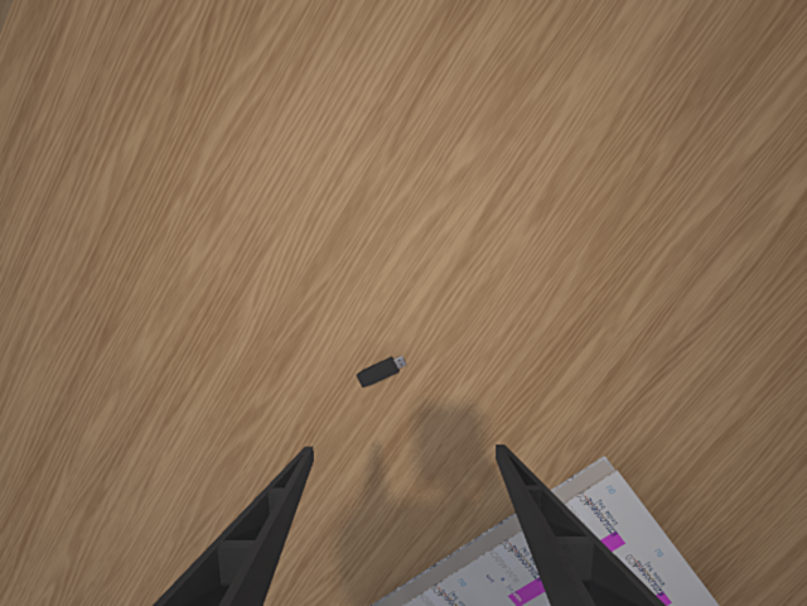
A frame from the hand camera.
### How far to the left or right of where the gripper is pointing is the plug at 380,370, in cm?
Just about 1.7 cm left.

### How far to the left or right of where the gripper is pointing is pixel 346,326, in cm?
Just about 4.2 cm left.

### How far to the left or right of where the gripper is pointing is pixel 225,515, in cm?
Just about 14.7 cm left.

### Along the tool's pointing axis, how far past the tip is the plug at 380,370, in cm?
I'd say 14.7 cm.

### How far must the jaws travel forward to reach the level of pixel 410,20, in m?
Close to 0.147 m.

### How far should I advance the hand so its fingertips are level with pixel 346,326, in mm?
About 152 mm along the axis.

